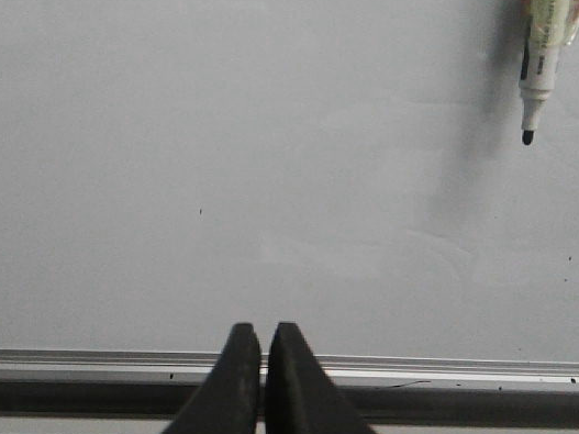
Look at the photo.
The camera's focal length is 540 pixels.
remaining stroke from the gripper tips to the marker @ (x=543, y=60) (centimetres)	15
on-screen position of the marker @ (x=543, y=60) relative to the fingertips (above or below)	above
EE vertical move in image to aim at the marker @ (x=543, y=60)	up
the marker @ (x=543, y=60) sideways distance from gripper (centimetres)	right: 12
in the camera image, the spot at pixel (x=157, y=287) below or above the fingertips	above
